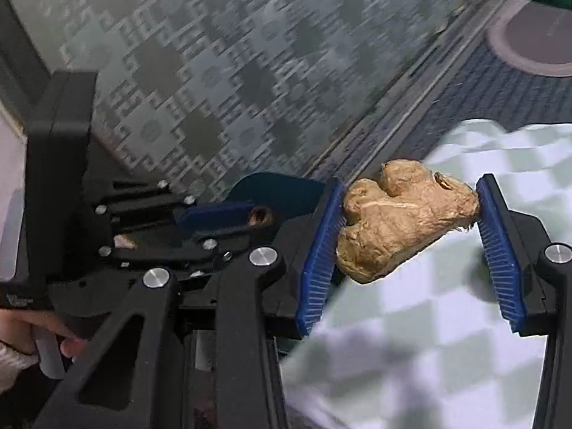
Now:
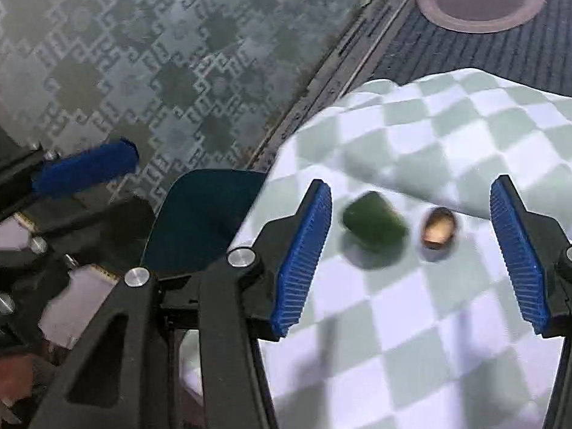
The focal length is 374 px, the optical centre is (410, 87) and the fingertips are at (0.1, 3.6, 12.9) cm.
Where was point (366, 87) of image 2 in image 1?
[472, 126]
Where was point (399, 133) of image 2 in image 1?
[526, 180]
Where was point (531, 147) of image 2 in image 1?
out of view
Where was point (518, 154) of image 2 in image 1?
out of view
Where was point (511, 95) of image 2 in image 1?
out of view
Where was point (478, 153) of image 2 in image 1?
out of view
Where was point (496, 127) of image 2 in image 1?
out of view
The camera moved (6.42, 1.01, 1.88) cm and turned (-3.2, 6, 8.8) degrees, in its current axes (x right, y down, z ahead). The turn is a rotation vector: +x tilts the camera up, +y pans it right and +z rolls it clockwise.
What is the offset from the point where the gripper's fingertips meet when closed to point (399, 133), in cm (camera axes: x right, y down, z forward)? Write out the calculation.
In image 1: (526, 180)
Lens distortion: too large to triangulate
Depth ≈ 22.1 cm
Right of the camera = (x - centre x) * depth / focal length = (399 - 410) * 22.1 / 374 = -0.7 cm
Down from the camera = (y - centre y) * depth / focal length = (133 - 87) * 22.1 / 374 = 2.7 cm
From the fingertips = (right, down, depth) - fingertips = (-0.7, 2.7, 22.1) - (0.1, 3.6, 12.9) = (-0.8, -0.9, 9.2) cm
Would the fingertips close on that exact spot? no
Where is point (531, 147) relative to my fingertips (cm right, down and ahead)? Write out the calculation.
In image 1: out of view, so can't triangulate
Depth ≈ 19.5 cm
Right of the camera ≈ 6.6 cm
Down from the camera ≈ 3.3 cm
From the fingertips = (right, down, depth) - fingertips = (6.6, 3.3, 19.5) - (0.1, 3.6, 12.9) = (6.5, -0.3, 6.6) cm
Would the fingertips close on that exact spot? no
